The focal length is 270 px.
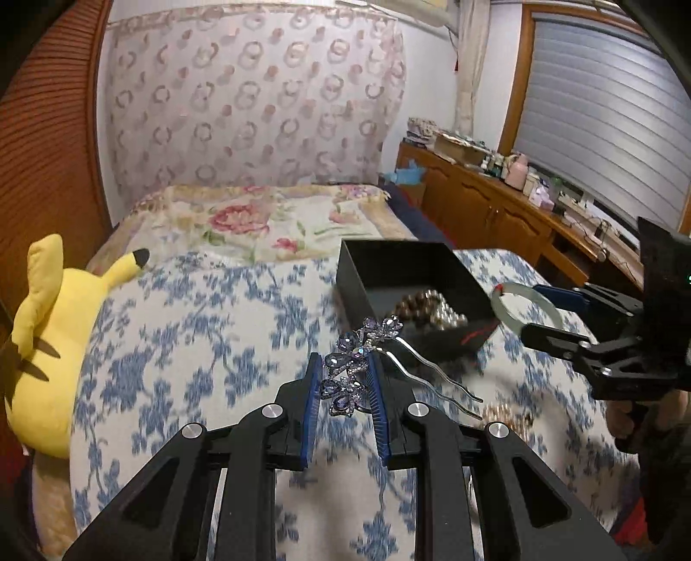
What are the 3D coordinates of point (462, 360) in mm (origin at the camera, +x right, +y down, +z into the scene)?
(119, 68, 245)

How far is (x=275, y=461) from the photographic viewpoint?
64 millimetres

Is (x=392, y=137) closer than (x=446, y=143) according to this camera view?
No

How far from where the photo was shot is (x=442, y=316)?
10.24 inches

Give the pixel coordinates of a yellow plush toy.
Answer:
(52,341)

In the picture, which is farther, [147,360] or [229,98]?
[229,98]

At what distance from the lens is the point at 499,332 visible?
28.4 cm

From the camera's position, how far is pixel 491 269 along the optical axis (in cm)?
39.0

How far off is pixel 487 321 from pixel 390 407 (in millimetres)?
168

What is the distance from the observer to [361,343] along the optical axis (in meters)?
0.136

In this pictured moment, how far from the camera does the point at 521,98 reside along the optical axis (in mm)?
1228

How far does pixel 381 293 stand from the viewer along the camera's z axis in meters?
0.304

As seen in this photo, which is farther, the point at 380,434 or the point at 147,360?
the point at 147,360

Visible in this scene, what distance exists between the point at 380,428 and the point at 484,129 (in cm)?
233.1

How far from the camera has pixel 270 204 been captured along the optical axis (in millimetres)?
1132

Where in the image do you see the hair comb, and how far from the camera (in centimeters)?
[361, 358], 12.7 centimeters

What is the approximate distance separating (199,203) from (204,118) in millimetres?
917

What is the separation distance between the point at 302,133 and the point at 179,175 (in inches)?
39.00

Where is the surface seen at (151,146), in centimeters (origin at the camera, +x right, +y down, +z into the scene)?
(-140.6, -106.3, 132.8)
